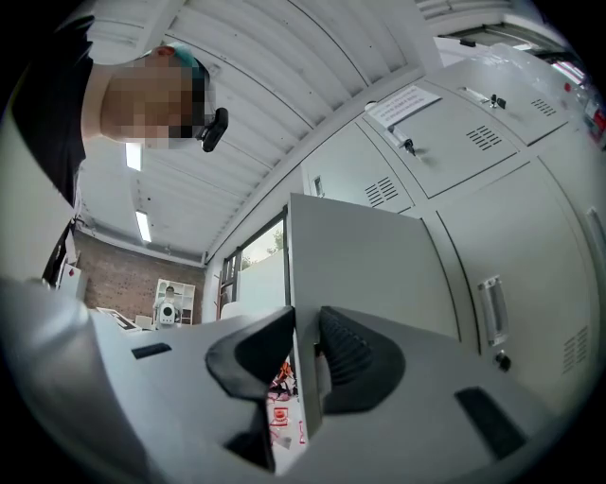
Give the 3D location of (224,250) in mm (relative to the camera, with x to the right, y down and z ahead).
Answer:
(-2020, 294, 3269)

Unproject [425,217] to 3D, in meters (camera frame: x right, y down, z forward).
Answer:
(0.227, -0.039, 0.225)

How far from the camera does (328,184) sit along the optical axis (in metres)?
0.45

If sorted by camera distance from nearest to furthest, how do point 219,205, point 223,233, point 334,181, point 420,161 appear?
point 420,161 < point 334,181 < point 219,205 < point 223,233

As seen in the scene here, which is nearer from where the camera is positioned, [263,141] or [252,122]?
[252,122]

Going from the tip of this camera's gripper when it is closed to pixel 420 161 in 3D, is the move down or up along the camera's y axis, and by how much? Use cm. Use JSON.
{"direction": "up", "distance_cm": 22.8}

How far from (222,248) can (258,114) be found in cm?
293.2

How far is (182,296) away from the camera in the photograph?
304.4 cm

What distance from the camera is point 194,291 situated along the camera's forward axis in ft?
11.06

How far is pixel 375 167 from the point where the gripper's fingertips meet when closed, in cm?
38.0

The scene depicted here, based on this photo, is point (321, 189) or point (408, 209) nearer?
point (408, 209)

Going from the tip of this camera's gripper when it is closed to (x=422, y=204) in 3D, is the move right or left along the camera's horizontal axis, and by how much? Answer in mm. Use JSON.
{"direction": "right", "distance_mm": 237}

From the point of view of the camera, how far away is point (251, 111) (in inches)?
43.48

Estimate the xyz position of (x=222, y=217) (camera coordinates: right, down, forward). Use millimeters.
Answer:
(-1638, -402, 2572)

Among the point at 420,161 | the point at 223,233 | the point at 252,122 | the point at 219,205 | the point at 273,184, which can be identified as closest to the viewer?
the point at 420,161

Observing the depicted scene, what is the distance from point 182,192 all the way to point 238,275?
190.8 cm

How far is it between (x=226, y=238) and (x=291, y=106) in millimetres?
2710

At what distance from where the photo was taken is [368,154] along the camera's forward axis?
14.14 inches

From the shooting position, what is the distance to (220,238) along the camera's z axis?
3062mm

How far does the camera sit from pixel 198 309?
3.25 m

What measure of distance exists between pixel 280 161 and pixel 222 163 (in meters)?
0.76

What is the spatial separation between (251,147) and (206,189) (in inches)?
40.70

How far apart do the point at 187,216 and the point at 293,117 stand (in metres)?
2.58

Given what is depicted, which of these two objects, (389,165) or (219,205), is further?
(219,205)

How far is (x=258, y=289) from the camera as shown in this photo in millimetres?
2076

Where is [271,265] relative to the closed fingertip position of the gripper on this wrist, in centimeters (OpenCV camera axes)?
(-48.7, 32.8, 186.3)

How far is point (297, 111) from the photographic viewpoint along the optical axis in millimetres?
1166
